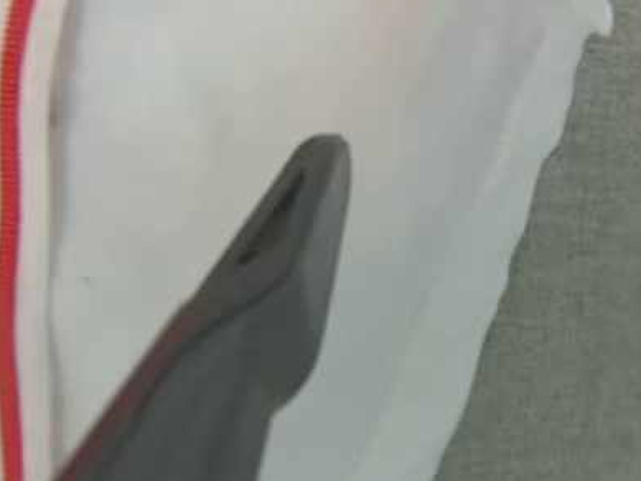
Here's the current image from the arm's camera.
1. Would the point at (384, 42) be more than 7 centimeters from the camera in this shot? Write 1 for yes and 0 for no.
1
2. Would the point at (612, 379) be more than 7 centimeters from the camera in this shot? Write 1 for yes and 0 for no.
1
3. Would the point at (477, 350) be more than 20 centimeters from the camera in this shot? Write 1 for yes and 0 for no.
0
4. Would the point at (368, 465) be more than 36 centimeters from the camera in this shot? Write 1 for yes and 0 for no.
0
